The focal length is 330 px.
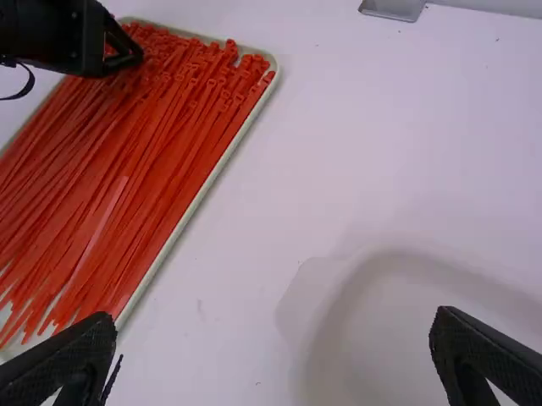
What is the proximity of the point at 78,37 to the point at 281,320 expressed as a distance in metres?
0.28

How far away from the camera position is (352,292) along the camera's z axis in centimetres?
24.1

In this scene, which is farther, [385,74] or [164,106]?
[164,106]

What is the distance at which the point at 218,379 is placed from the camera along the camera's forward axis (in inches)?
9.72

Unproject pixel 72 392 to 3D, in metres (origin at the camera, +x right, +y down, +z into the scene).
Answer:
(-0.049, 0.045, 0.081)

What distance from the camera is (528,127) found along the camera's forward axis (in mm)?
272

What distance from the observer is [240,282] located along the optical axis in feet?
0.89

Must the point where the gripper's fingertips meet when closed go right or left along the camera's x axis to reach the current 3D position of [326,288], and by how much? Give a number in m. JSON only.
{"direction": "right", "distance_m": 0.034}

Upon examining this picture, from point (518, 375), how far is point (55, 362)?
9.3 centimetres

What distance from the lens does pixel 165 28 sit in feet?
1.33

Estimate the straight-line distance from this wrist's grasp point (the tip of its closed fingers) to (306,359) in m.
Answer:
0.12

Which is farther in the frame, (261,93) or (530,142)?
(261,93)

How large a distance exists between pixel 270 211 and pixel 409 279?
12.4 cm

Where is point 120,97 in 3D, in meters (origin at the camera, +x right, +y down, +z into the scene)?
(-0.169, -0.122, 0.368)

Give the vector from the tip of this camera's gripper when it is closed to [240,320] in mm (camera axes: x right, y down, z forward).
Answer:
(-25, 54, 166)

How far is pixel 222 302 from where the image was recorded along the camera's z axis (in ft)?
0.88

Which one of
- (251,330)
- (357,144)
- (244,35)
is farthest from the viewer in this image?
(244,35)

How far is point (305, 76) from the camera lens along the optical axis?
1.127 feet

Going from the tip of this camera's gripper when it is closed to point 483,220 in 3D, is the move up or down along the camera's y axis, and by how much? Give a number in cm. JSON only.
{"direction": "up", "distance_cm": 2.5}

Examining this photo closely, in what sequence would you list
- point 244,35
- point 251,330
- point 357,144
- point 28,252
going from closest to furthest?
point 251,330 → point 357,144 → point 28,252 → point 244,35

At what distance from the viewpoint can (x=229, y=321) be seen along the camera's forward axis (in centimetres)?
26.2

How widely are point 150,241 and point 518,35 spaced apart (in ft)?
1.28

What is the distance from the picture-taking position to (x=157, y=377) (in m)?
0.26

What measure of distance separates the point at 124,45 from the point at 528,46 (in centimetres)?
39.5

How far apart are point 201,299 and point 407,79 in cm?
27.6

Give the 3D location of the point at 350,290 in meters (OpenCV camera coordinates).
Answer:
(0.055, 0.059, 0.235)

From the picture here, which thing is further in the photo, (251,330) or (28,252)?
(28,252)
